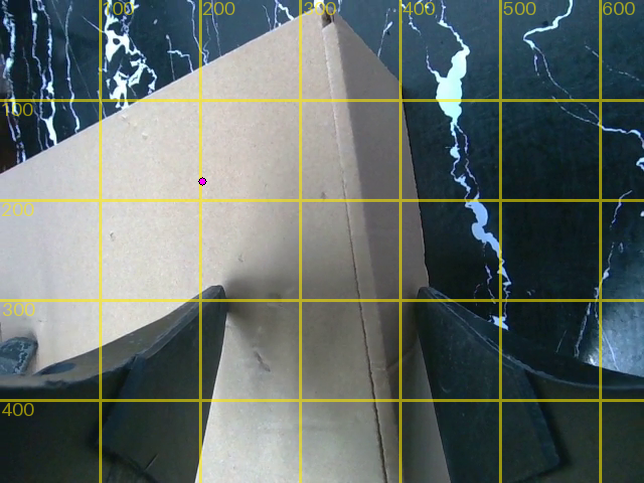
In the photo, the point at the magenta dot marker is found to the left of the gripper.
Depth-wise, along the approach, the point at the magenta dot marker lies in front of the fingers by 3.5 cm.
